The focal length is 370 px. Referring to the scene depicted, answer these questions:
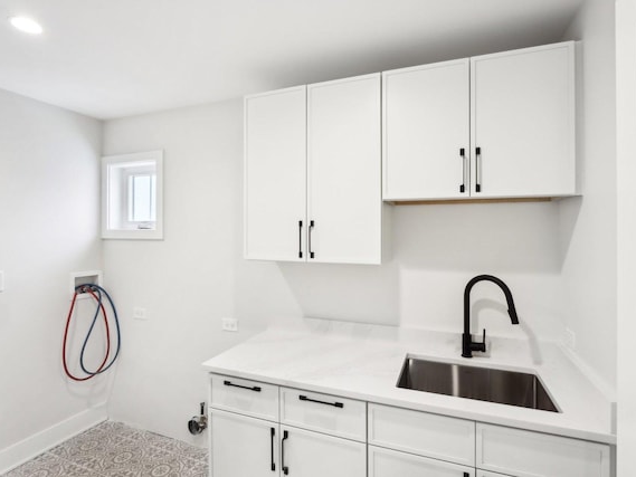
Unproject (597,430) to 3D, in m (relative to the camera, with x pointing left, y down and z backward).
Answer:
(-0.90, 0.62, -1.21)

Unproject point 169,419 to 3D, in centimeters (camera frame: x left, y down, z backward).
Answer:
(111, 135, -272)

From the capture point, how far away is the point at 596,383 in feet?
4.67

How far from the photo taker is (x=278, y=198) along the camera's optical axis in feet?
6.58

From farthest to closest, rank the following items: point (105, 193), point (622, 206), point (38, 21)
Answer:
point (105, 193)
point (38, 21)
point (622, 206)

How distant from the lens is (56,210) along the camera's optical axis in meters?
2.64

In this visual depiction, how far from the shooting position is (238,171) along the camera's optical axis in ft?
8.23

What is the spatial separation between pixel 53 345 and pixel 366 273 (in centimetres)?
232

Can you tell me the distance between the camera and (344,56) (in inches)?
76.1

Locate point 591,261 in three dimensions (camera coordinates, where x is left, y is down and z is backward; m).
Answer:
(-1.06, 0.09, -1.44)

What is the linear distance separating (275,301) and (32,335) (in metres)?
1.70

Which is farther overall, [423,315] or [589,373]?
[423,315]

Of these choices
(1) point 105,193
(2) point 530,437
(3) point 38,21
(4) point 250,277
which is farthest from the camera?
(1) point 105,193

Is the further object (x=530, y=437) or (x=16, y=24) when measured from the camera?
(x=16, y=24)

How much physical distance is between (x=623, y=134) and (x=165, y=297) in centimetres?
275

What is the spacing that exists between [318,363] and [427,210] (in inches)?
40.1

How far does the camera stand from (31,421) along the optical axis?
2481 millimetres

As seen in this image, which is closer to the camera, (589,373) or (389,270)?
(589,373)

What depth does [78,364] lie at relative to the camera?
2.81m

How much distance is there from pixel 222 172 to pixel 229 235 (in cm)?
44

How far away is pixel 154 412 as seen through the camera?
2780 mm

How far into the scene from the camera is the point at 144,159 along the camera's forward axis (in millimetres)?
2790

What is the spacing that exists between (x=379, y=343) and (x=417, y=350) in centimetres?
23
